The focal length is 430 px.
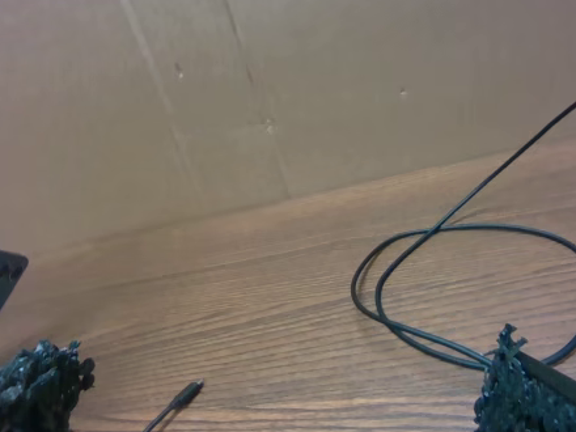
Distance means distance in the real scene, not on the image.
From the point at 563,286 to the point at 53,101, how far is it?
2.339 ft

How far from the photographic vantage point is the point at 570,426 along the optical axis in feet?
0.23

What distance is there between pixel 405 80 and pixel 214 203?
34.4cm

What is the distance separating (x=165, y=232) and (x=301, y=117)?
0.970 ft

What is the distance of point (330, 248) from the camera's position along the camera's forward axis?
495 millimetres

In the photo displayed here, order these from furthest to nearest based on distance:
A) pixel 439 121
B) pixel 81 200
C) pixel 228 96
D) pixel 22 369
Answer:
pixel 81 200, pixel 228 96, pixel 439 121, pixel 22 369

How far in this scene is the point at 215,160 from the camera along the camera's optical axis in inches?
25.88

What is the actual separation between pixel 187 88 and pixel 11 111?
0.32m

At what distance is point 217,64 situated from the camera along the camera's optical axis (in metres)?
0.59

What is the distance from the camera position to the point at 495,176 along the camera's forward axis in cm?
49.2

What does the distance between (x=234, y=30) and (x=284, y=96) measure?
0.11 m

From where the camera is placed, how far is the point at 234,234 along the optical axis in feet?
2.00

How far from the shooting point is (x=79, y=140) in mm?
684

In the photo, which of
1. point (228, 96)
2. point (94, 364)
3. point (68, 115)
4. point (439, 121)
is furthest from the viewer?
point (68, 115)

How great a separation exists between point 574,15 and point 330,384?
49.8 cm

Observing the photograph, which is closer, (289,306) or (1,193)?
(289,306)

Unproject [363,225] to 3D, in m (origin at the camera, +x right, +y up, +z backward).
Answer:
(0.092, -0.012, -0.519)

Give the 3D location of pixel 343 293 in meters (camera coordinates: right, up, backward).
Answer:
(0.054, -0.075, -0.414)

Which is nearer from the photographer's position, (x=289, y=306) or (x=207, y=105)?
(x=289, y=306)

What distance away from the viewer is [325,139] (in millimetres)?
611

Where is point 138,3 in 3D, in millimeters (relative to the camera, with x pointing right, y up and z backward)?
(-204, 290, -570)

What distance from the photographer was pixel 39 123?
2.237 feet

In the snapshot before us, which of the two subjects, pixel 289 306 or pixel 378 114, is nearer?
pixel 289 306
